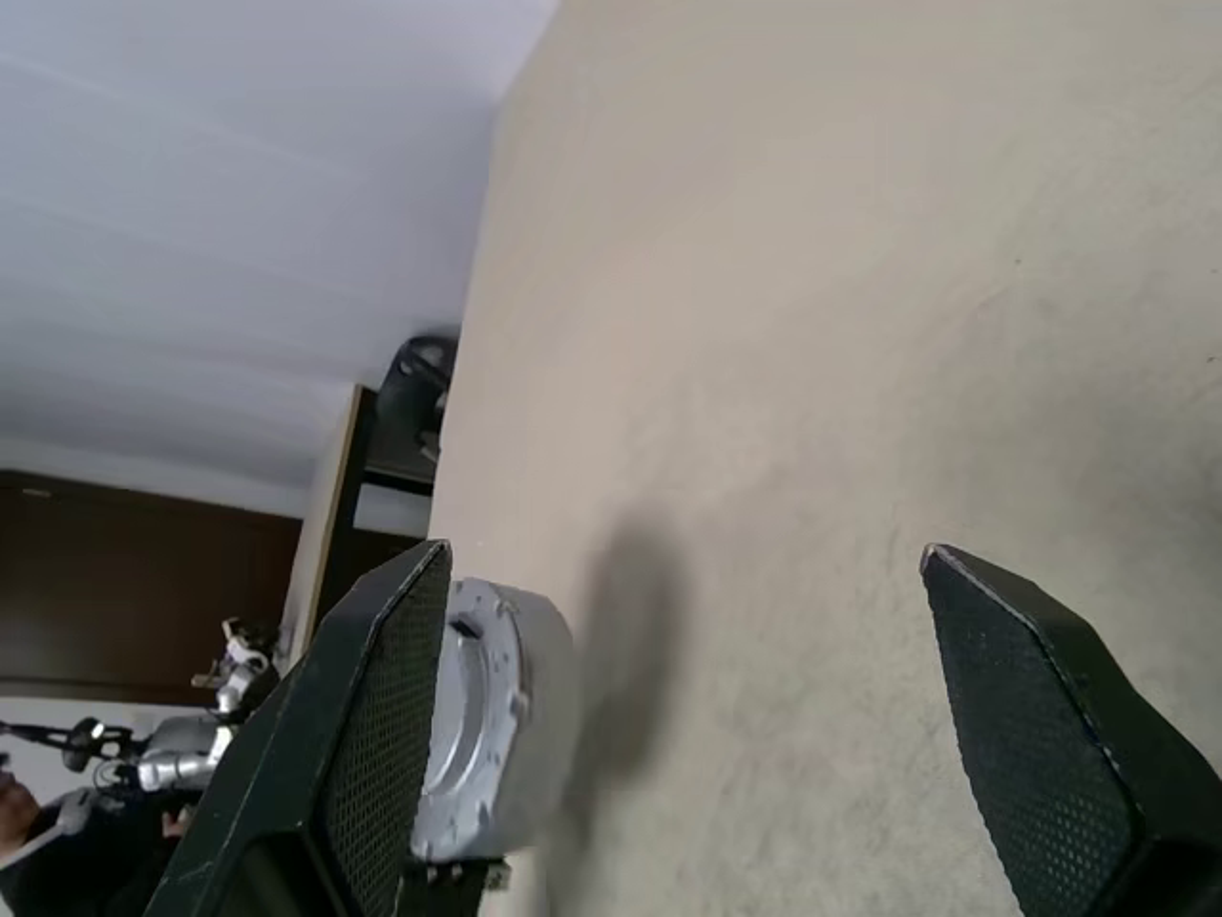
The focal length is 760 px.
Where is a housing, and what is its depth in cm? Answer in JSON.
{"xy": [485, 717], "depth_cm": 23.8}
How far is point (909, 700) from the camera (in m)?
0.169
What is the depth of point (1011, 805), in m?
0.080
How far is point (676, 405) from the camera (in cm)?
30.2
